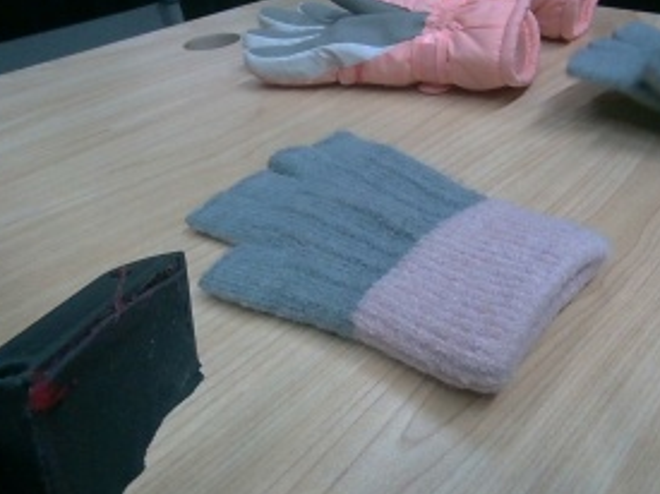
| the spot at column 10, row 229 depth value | 10.3 inches. |
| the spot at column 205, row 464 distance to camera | 5.7 inches. |
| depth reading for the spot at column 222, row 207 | 9.3 inches. |
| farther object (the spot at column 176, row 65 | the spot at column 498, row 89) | The spot at column 176, row 65. |
